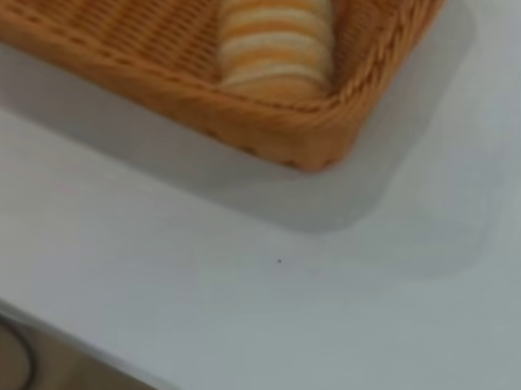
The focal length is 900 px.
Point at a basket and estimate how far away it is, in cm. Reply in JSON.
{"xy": [320, 127], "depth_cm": 40.4}
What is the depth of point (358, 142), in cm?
51.0
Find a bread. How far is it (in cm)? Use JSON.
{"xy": [276, 6], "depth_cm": 48.4}
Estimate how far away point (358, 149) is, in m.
0.51
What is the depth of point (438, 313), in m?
0.46
